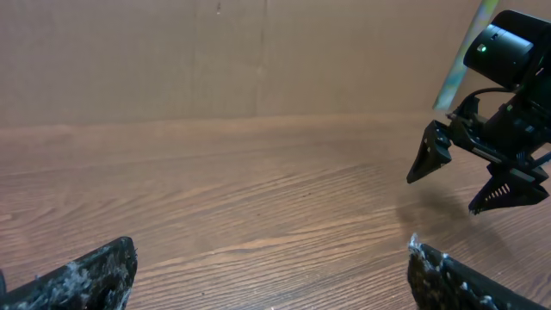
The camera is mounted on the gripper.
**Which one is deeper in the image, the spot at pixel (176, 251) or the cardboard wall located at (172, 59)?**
cardboard wall located at (172, 59)

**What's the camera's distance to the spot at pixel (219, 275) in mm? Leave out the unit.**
284

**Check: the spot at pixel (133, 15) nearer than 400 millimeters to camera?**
Nope

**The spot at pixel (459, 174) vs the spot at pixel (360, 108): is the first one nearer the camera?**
Yep

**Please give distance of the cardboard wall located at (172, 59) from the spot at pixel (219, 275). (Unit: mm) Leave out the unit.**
426

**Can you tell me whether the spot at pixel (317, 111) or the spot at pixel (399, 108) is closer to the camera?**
spot at pixel (317, 111)

